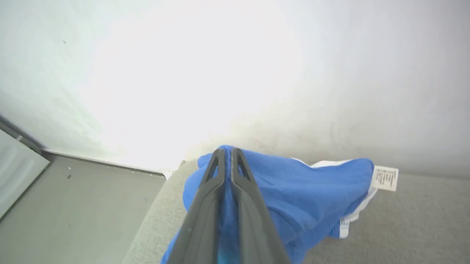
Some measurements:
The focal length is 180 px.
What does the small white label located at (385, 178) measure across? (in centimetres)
Close to 2.9 centimetres.
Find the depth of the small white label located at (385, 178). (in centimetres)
That's 21.1 centimetres.
